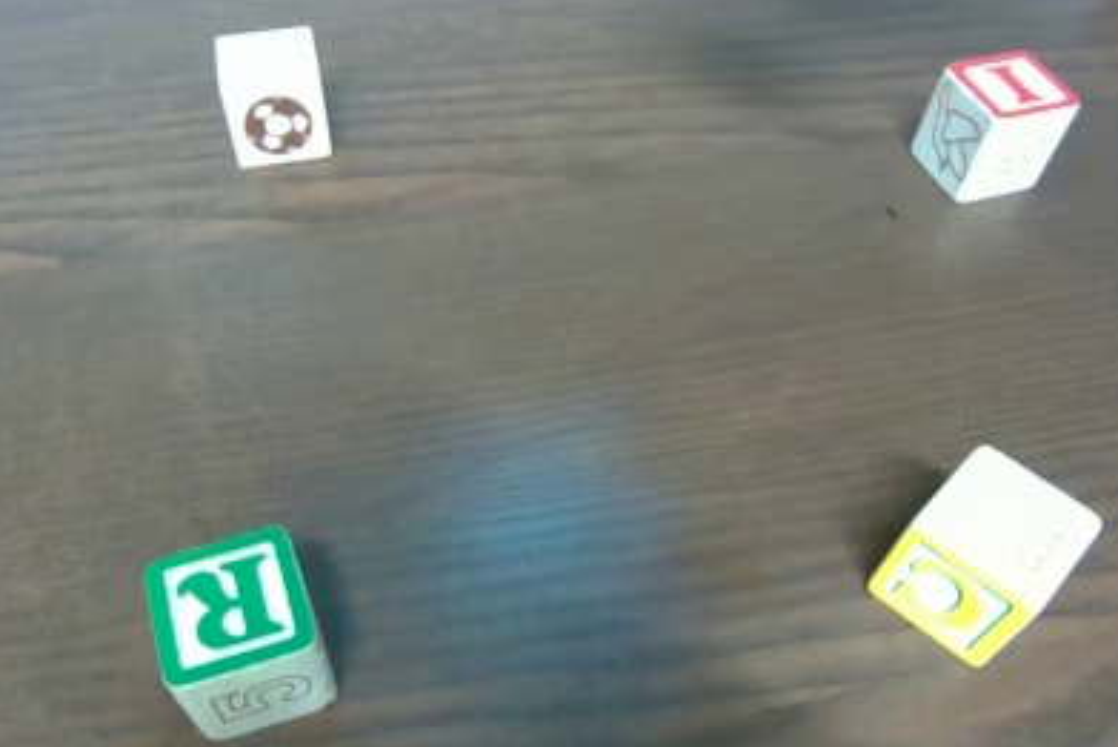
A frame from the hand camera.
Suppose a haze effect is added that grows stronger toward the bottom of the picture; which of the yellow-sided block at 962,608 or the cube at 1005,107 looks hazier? the yellow-sided block
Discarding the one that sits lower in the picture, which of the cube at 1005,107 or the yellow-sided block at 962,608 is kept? the cube
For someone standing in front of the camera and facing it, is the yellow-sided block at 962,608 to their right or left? left
